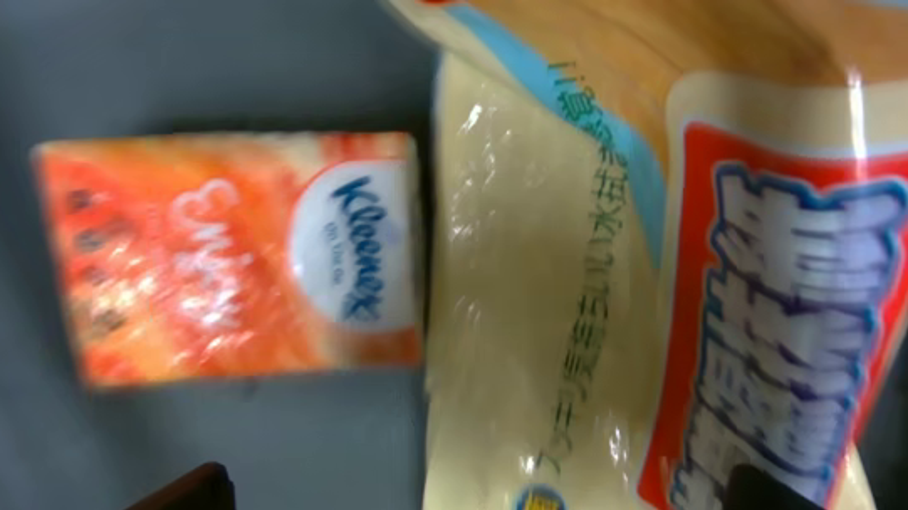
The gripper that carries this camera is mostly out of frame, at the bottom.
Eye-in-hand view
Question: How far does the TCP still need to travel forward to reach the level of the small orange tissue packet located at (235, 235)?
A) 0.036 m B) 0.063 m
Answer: A) 0.036 m

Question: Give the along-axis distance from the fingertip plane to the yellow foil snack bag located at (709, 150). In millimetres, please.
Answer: 13 mm

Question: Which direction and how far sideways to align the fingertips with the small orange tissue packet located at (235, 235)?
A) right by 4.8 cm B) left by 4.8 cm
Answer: B) left by 4.8 cm

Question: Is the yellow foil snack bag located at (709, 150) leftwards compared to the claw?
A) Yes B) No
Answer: B) No

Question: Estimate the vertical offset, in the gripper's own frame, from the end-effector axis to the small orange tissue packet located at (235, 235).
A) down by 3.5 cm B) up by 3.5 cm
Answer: B) up by 3.5 cm

